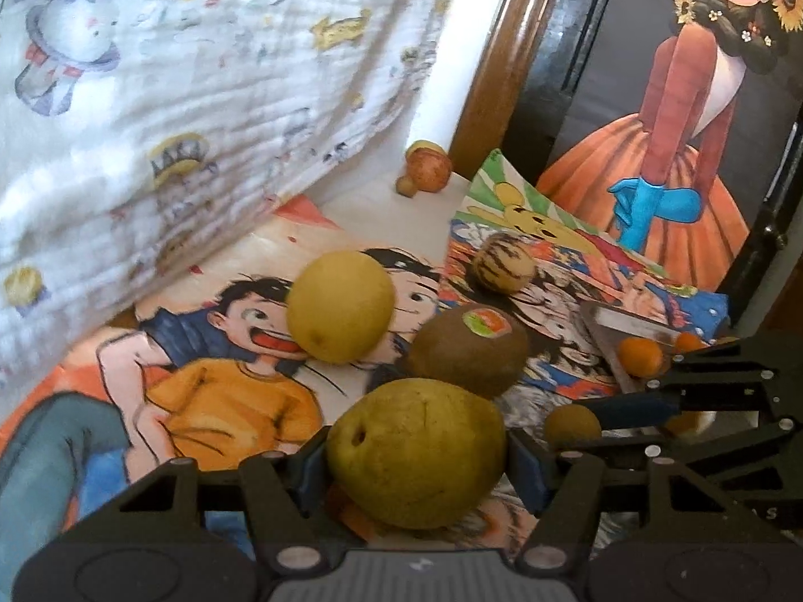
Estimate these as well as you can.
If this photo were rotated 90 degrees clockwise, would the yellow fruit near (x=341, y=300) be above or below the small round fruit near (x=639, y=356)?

above

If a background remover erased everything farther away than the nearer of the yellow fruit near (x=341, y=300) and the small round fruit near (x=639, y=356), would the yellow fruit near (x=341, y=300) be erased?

no

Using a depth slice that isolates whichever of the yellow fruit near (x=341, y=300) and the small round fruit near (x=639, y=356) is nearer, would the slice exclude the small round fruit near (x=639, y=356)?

yes

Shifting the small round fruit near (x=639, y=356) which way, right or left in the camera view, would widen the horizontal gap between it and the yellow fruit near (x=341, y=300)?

right

